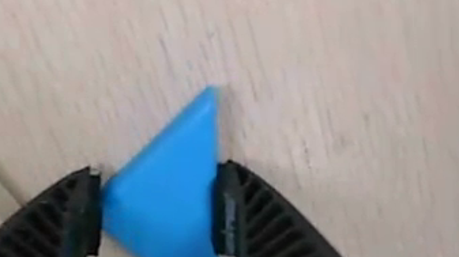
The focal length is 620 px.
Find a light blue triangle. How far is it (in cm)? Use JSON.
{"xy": [160, 196], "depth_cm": 12.0}
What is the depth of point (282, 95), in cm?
12.3
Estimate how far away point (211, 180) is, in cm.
12.0
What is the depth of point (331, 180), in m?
0.13
